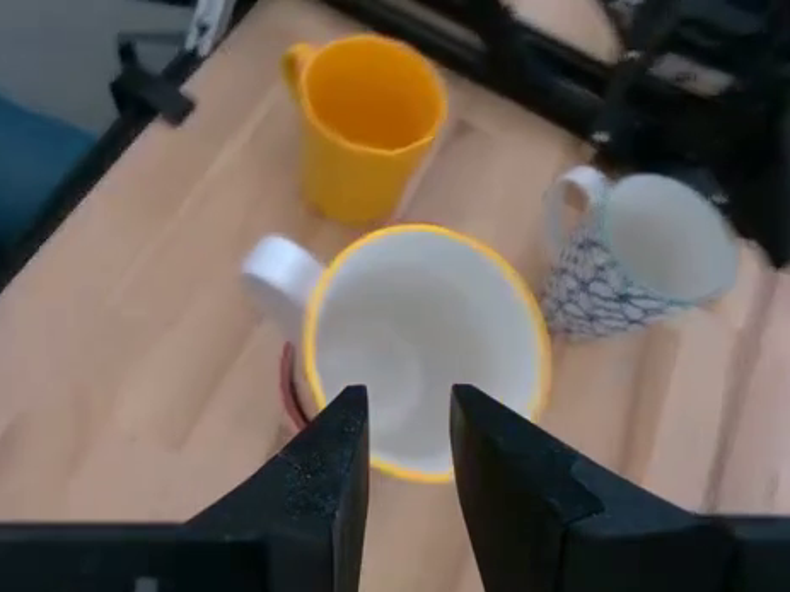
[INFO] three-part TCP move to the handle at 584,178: 0.13 metres to the right; 0.01 metres up; 0.25 metres forward
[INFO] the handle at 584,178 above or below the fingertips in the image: above
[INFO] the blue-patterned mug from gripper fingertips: 0.29 metres
